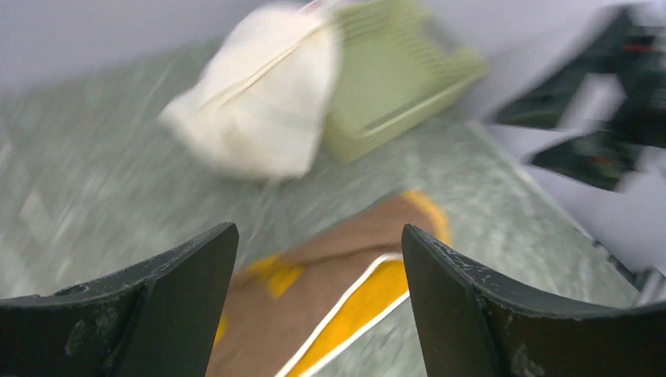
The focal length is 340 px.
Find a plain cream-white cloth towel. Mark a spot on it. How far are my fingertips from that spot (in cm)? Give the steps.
Where the fingertips would meet: pixel (318, 230), depth ~ 14.9 cm
Plain cream-white cloth towel: pixel (246, 119), depth ~ 42.5 cm
Ahead = object depth - fingertip depth = 42.5 - 14.9 = 27.6 cm
Right of the fingertips ~ -10.2 cm
Down from the fingertips ~ -10.6 cm
Straight-line distance = sqrt(ahead**2 + right**2 + down**2) = sqrt(27.6**2 + (-10.2)**2 + (-10.6)**2) = 31.3 cm
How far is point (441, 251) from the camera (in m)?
0.107
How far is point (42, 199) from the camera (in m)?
0.363
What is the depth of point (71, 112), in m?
0.421
